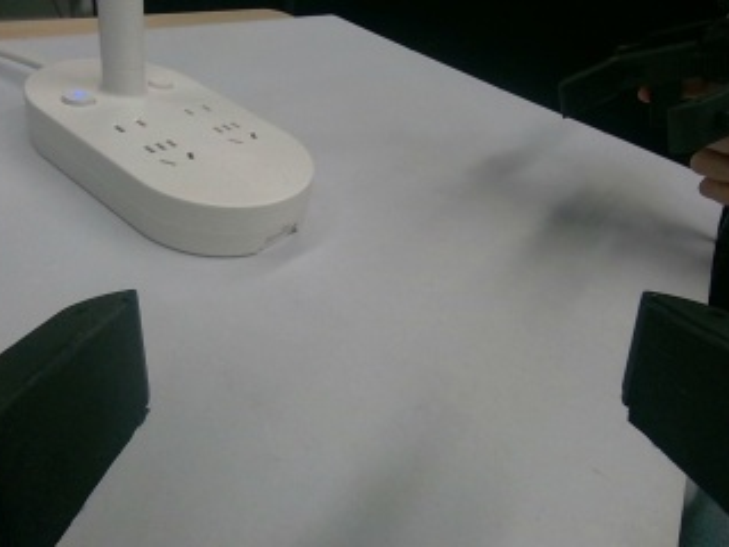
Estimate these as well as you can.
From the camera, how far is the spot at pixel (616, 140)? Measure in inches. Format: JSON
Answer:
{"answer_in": 20.8}
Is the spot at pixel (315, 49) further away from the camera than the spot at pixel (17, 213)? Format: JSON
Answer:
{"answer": true}
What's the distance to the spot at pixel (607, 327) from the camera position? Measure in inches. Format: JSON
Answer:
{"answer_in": 10.9}
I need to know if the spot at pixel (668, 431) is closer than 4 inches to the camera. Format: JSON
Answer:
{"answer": true}
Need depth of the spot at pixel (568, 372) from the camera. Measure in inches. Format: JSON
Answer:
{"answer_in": 9.5}
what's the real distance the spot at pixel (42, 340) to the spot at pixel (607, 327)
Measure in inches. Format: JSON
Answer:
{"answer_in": 10.9}
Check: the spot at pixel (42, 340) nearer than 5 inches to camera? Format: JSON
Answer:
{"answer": true}
